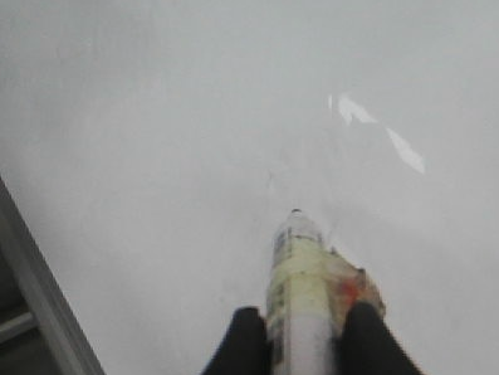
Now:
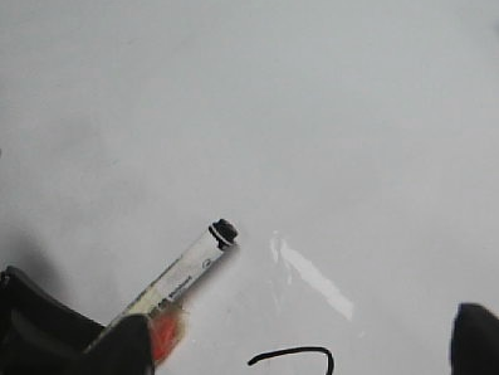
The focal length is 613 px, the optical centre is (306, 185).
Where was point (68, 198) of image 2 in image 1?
[72, 47]
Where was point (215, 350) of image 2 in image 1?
[264, 229]
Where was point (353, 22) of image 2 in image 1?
out of view
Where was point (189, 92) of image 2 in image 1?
out of view
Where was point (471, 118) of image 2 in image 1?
out of view
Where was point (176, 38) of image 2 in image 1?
out of view
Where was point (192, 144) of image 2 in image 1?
out of view
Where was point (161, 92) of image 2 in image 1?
out of view
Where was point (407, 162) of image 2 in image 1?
out of view
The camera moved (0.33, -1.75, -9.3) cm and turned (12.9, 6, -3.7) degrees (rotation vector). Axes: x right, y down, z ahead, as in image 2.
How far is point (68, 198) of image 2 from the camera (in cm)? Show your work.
Same point in image 1: (72, 47)
Lens distortion: small
Without the rotation = (72, 47) rotated by (-12.9, -6, 3.7) degrees = (8, 167)
Parallax in x = 8 - 68 = -60 px
Pixels from centre = 8 - 306 = -298 px
Depth = (focal length * move right - pixels from centre * move ahead) / parallax = (613 * 0.33 - (-298) * (-9.3)) / (-60) = (202.29 - 2771.4) / (-60) = -2569.11 / (-60) = 42.8 cm
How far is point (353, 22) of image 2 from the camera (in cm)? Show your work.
Same point in image 1: out of view, so can't triangulate
Depth by eye ≈ 36.7 cm
